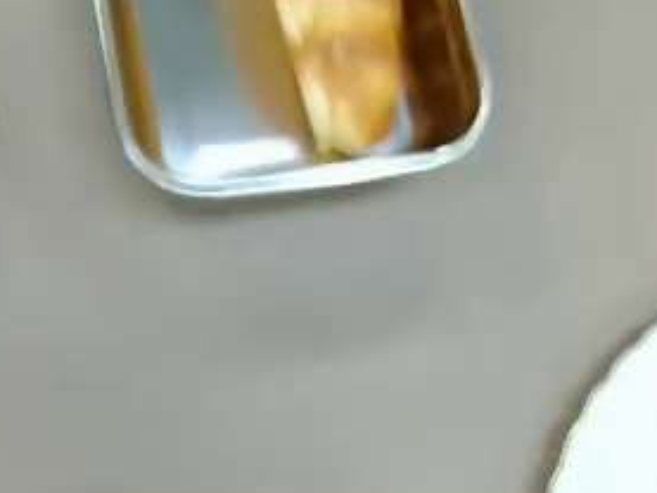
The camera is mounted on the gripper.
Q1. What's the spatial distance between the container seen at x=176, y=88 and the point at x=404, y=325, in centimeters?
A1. Roughly 12.8 centimeters.

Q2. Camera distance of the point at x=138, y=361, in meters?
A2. Roughly 0.313 meters.

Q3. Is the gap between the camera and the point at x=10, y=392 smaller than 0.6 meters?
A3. Yes.

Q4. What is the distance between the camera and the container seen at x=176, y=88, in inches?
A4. Roughly 13.0 inches.

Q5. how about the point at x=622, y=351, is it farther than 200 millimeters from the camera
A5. Yes.

